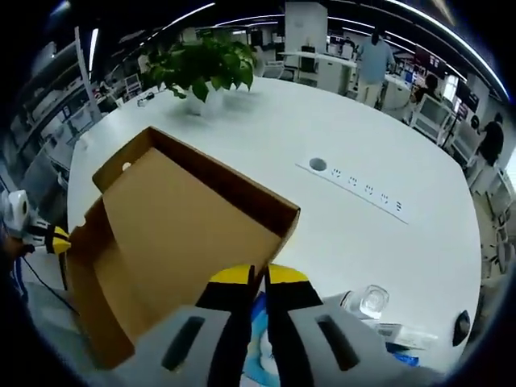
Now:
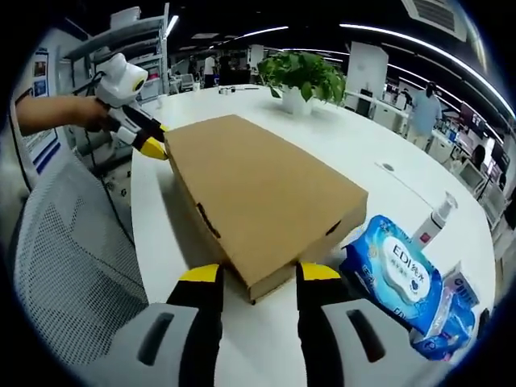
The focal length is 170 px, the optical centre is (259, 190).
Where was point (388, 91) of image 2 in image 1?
[332, 43]
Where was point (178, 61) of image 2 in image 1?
[113, 68]
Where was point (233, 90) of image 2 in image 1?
[149, 97]
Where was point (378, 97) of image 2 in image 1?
[321, 51]
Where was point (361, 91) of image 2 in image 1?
[302, 48]
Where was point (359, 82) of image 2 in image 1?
[299, 39]
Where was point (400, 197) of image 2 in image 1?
[329, 219]
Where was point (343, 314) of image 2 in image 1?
on the gripper
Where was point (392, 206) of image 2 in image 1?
[312, 243]
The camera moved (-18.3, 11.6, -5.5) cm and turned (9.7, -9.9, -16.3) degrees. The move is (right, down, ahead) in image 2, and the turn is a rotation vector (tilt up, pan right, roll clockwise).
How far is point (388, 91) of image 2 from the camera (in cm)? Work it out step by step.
In image 1: (332, 43)
Lens distortion: too large to triangulate
Estimated depth ≈ 353.3 cm
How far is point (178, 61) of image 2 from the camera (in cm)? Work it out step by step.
In image 1: (113, 68)
Lens distortion: too large to triangulate
Estimated depth ≈ 454.0 cm
